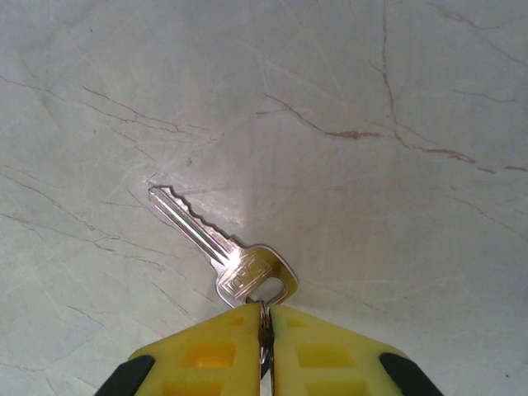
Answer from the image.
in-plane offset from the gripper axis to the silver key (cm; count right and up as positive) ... -0.7, 0.9
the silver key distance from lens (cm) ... 10.0
